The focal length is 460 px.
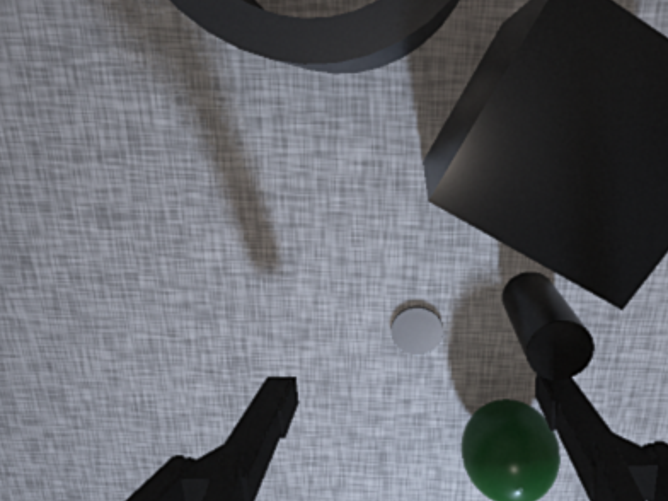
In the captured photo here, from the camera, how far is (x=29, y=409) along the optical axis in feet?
0.778

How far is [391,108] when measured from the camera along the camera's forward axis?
16.5 cm

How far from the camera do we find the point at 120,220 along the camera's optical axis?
0.199 meters

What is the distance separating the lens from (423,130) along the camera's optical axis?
0.165 meters

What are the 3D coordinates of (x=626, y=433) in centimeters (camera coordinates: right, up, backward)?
(13.4, -8.4, -19.1)

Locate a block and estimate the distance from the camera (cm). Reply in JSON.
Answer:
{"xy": [588, 140], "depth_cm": 9.3}

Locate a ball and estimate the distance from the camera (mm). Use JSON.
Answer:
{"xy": [510, 452], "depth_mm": 163}

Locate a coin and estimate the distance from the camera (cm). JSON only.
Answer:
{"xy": [416, 329], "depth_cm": 19.0}

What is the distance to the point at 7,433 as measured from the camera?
244 millimetres

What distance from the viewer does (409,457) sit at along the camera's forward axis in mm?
213

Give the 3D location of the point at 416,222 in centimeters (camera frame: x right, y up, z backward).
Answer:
(3.4, 1.1, -17.7)

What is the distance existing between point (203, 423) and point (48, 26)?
0.559 feet

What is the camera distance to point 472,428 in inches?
7.00

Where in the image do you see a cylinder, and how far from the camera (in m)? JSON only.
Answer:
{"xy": [547, 328], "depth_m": 0.136}

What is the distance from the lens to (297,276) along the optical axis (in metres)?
0.193
